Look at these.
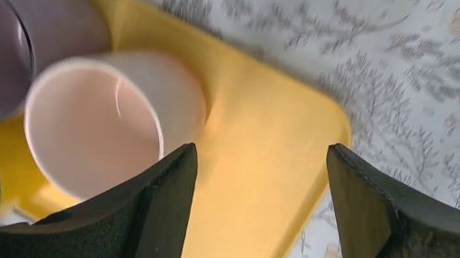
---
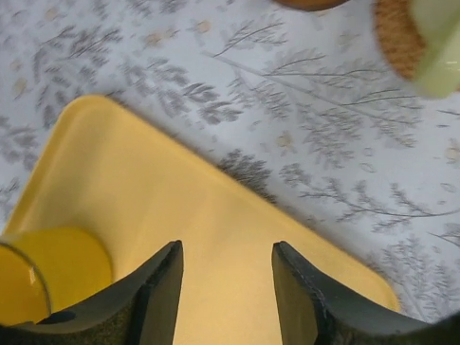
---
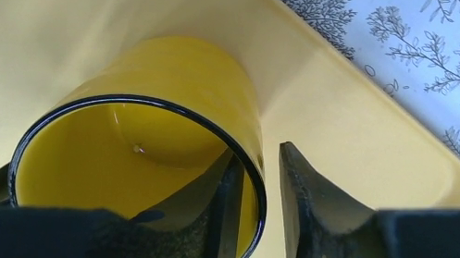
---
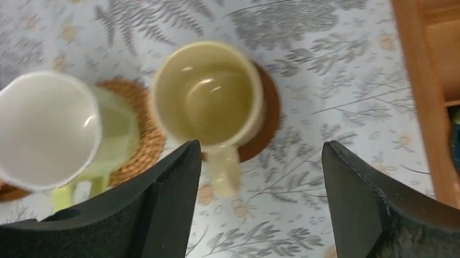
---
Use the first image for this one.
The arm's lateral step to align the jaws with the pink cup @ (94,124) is 121 mm left.
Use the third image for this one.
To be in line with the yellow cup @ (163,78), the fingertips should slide 34 mm left.
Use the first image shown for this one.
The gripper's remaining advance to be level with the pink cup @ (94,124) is 73 mm.
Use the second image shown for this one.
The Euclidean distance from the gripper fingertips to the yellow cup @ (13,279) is 215 mm.
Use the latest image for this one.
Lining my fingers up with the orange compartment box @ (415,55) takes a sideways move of 142 mm right.
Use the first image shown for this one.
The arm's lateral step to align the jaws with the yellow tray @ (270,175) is 5 mm right.
